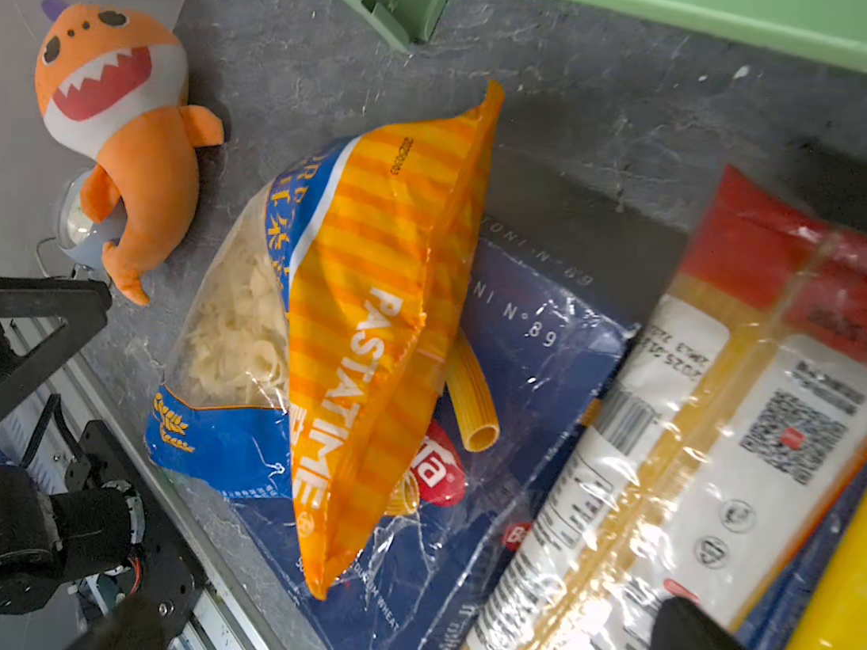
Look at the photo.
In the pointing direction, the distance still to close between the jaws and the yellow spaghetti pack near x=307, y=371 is 10.4 centimetres.
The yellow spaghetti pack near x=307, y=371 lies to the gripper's left.
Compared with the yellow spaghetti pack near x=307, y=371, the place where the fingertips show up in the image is lower.
